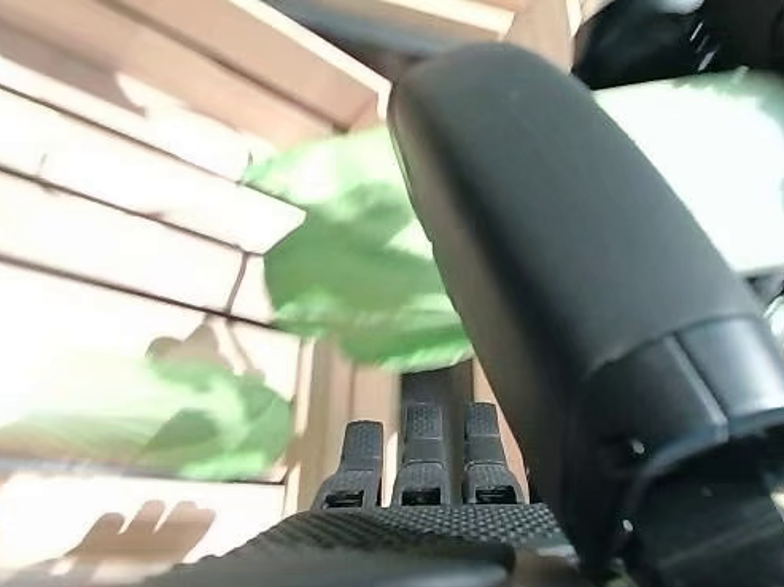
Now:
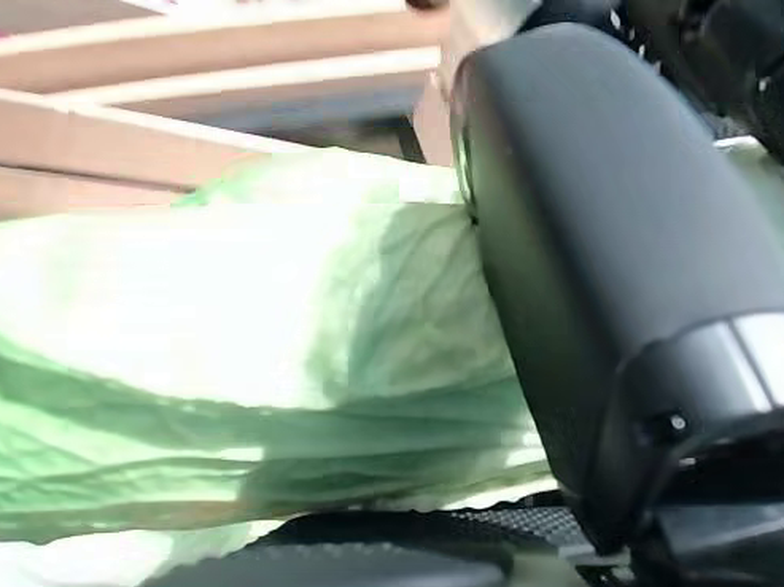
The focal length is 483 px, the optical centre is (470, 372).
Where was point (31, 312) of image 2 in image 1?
out of view
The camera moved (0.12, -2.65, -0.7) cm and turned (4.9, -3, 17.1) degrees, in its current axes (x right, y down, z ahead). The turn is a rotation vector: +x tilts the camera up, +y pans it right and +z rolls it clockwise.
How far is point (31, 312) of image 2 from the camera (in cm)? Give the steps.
In image 1: out of view, so can't triangulate
Depth ≈ 9.3 cm
